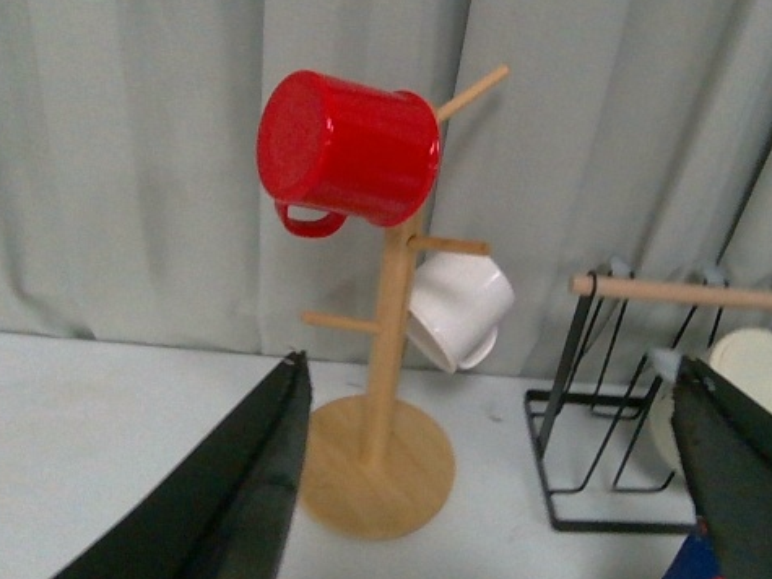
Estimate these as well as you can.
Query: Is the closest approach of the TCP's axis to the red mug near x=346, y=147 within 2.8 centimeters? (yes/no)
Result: no
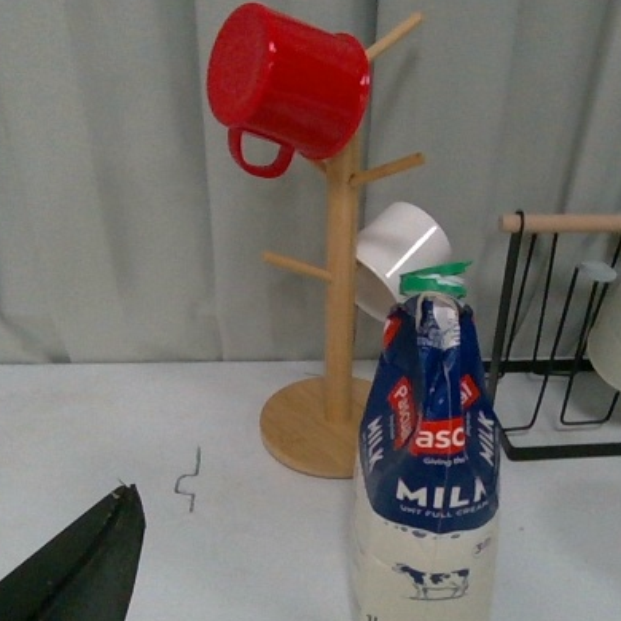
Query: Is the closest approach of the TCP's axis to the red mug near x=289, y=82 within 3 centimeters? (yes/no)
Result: no
